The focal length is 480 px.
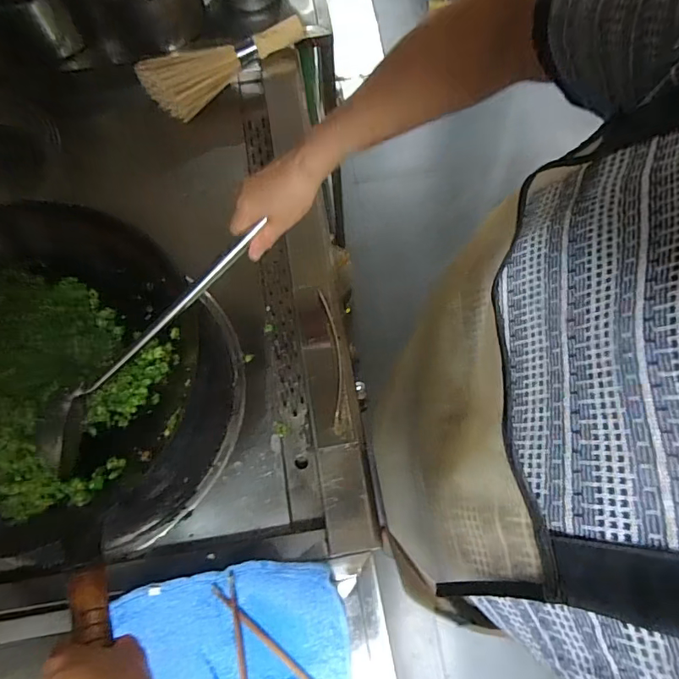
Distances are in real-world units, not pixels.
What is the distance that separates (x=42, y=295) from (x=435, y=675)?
1.281 m

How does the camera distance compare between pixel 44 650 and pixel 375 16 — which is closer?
pixel 44 650

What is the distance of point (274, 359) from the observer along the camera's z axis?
2.447ft

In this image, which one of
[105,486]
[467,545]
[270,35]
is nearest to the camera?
[467,545]

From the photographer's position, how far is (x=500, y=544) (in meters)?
0.223

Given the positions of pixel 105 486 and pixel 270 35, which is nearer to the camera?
pixel 105 486

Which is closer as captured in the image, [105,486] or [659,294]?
[659,294]

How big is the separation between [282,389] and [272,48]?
1.987 feet

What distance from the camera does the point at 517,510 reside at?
8.43 inches

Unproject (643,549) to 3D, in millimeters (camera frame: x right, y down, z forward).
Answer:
(111, 76, 171)

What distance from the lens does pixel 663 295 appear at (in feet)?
0.600

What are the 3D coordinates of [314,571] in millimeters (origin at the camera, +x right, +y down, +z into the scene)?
(-30, 288, 586)

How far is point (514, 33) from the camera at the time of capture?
39.4 cm

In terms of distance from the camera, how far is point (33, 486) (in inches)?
21.74

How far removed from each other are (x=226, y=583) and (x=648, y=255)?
1.892 ft

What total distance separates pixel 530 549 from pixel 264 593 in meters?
0.468

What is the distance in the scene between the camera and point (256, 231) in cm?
54.5

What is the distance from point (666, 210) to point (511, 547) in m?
0.159

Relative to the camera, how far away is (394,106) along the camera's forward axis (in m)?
0.442

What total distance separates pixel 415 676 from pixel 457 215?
57.24 inches

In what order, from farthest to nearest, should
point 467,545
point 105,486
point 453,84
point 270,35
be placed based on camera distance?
point 270,35
point 105,486
point 453,84
point 467,545

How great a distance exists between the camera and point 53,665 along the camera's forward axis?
35.6 cm

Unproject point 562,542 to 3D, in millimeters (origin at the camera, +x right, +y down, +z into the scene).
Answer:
(92, 84, 194)
